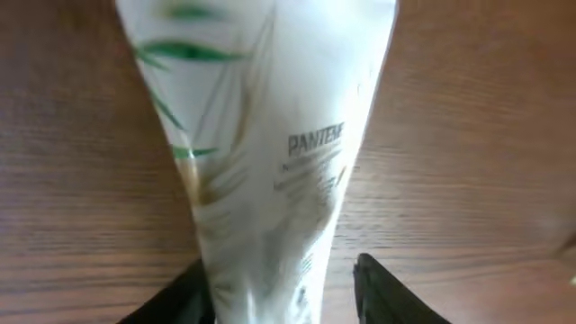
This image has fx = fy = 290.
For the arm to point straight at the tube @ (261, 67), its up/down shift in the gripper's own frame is 6 cm up.
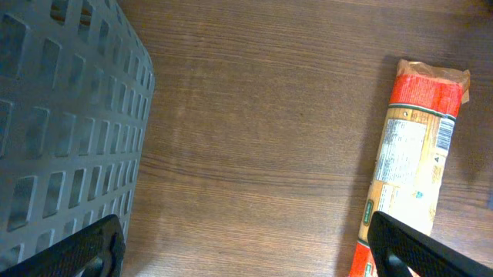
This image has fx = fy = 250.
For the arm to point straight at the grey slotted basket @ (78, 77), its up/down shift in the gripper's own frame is 3 cm up.
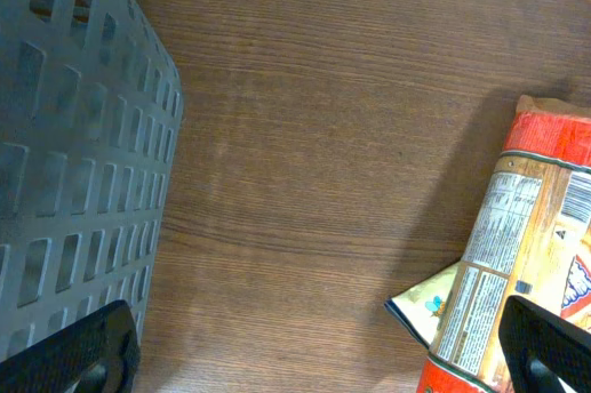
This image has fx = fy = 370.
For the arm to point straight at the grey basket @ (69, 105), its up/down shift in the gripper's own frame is 3 cm up.
